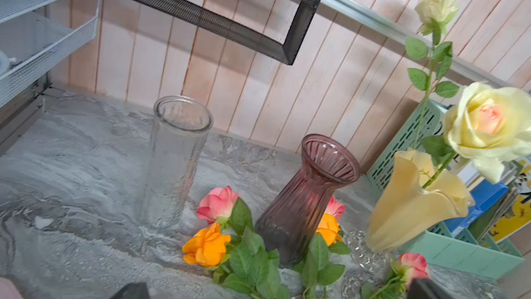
1. In this wrist-cam shot, is the cream rose at pixel x=488, y=125 right of the fingers?
Yes
2. Is the gripper more to the left than the purple vase at pixel x=286, y=226 is?
Yes
3. What is the remaining forward travel for the fingers to reach the cream rose at pixel x=488, y=125?
0.180 m
4. How far is the yellow vase at pixel x=412, y=207 from the end effector fingertips?
0.432 m
5. gripper has to go right for the orange rose at pixel x=204, y=249?
No
6. What's the remaining forward stroke to the orange rose at pixel x=204, y=249?
0.224 m
